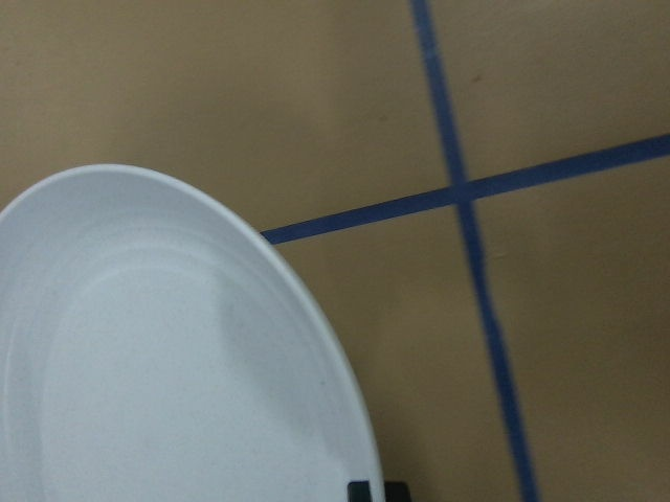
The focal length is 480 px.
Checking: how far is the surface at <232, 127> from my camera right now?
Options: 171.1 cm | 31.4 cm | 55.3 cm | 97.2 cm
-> 31.4 cm
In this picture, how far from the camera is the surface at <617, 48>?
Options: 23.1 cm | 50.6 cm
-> 23.1 cm
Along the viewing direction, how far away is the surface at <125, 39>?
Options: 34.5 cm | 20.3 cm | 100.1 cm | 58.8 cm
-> 34.5 cm
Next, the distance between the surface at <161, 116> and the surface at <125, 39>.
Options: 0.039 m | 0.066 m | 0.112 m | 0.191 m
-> 0.066 m
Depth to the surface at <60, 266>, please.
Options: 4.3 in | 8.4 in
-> 8.4 in
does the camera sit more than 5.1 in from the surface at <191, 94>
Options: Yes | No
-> Yes
